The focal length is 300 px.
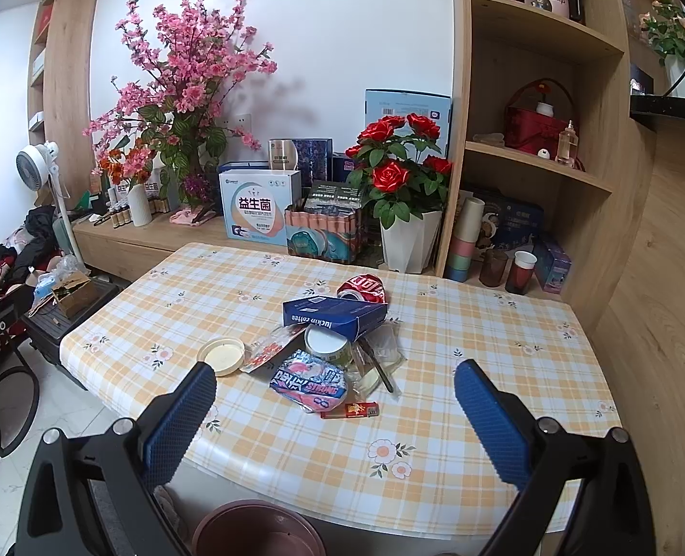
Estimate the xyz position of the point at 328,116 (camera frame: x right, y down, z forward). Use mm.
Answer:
(-49, -584, 958)

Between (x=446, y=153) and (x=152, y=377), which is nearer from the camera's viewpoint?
(x=152, y=377)

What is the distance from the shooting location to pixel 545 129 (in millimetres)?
605

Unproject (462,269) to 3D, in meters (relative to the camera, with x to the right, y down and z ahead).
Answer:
(0.321, -0.024, 0.752)

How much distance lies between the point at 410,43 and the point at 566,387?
106.0 cm

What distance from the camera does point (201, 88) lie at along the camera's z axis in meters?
0.77

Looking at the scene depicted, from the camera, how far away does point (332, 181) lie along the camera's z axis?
0.92m

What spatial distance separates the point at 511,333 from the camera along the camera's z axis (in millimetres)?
564

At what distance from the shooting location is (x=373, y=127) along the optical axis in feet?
1.99

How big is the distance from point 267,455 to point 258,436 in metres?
0.03

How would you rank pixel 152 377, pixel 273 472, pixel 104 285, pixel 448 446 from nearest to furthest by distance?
1. pixel 273 472
2. pixel 448 446
3. pixel 152 377
4. pixel 104 285

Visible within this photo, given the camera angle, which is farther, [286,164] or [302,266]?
[286,164]

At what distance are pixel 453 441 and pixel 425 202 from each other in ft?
1.76

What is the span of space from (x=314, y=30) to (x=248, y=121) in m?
0.47

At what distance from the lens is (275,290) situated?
679 mm

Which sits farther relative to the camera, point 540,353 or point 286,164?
point 286,164

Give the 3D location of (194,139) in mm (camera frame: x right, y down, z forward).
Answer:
(-596, -563, 996)

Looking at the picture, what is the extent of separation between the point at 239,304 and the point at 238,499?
576mm

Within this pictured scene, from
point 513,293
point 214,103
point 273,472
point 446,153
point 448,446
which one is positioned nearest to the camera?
point 273,472

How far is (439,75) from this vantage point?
2.539 feet

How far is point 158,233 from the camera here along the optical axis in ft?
3.49

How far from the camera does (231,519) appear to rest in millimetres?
438

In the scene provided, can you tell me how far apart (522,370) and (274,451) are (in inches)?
18.07
